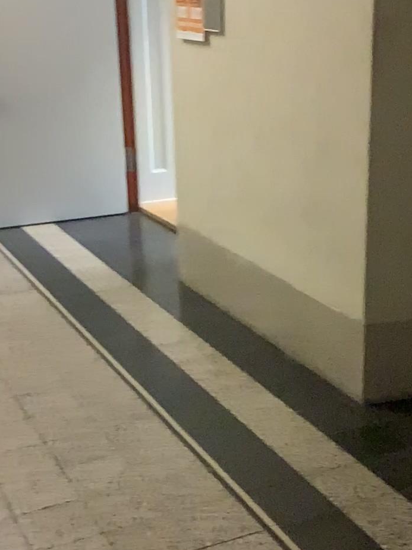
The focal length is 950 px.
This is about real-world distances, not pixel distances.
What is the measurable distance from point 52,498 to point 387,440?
1094 mm

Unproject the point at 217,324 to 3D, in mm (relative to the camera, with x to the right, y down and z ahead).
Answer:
(52, 218, 4142)

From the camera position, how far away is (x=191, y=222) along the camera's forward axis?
4.51 metres

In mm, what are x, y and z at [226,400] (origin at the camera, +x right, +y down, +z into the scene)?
(75, 452, 3409)

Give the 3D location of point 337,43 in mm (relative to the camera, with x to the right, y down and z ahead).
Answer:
(436, -762, 3131)

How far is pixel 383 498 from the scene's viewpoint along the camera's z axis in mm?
2753

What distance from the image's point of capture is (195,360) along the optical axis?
3766 mm

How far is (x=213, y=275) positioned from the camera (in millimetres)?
4383

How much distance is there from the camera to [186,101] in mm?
4268

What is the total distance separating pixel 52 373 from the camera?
3.68 meters

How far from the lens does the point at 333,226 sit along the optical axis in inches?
132

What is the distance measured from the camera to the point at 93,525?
8.75 feet

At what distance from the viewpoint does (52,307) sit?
4.43 meters
